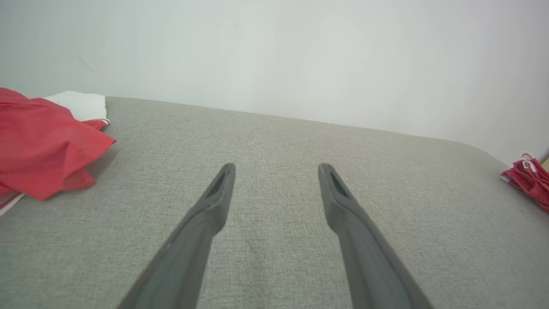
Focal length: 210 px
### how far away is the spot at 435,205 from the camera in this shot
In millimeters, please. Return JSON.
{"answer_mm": 264}

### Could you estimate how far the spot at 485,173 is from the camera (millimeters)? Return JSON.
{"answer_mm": 393}

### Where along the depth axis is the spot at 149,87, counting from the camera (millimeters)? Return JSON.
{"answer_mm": 479}

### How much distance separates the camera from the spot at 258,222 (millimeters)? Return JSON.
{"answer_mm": 192}

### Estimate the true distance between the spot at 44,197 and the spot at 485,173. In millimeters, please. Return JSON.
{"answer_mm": 642}

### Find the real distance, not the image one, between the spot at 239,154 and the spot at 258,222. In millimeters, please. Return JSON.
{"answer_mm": 101}

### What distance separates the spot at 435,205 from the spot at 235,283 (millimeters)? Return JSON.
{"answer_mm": 262}

